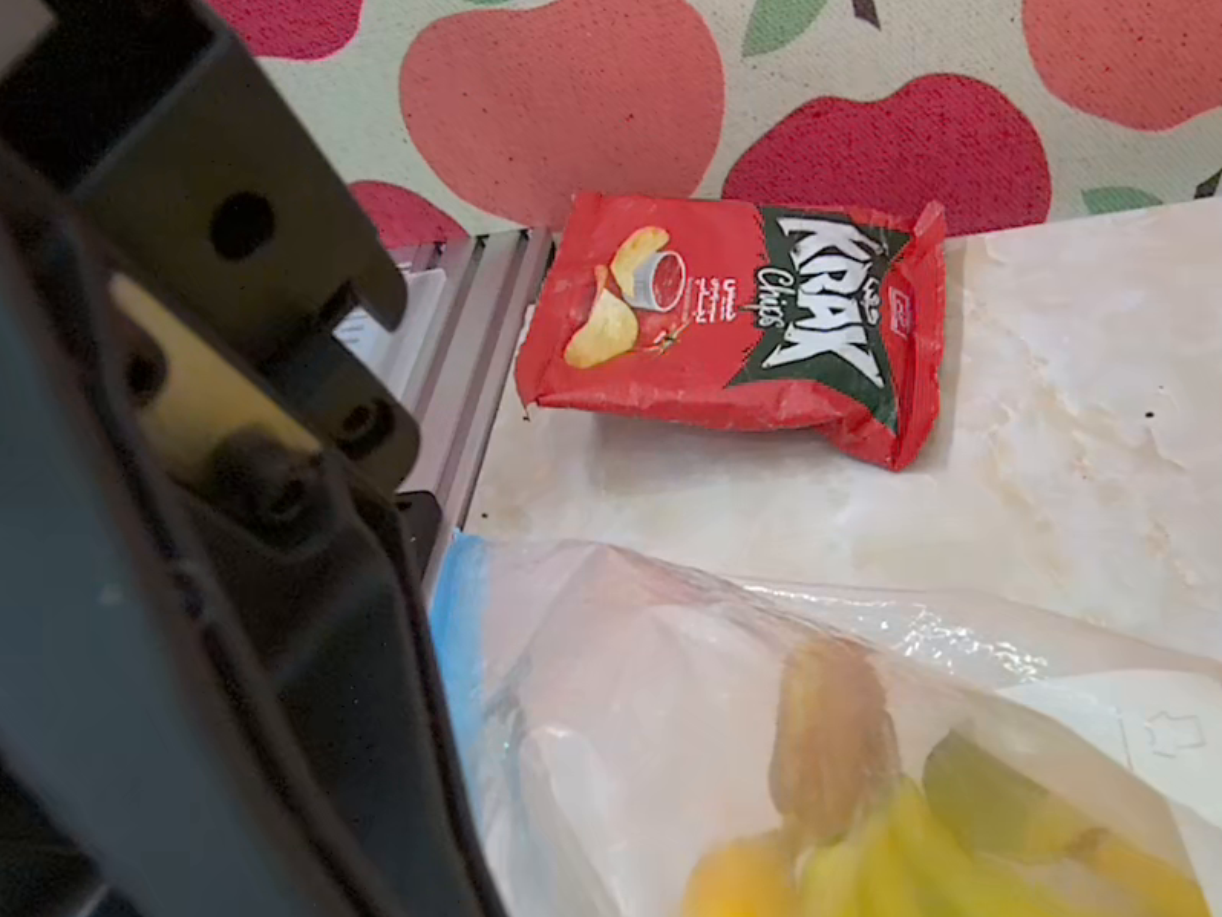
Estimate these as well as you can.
the packet near [717, 314] end-to-end length: 19.0 cm
the packet near [717, 314] observed depth: 47.8 cm
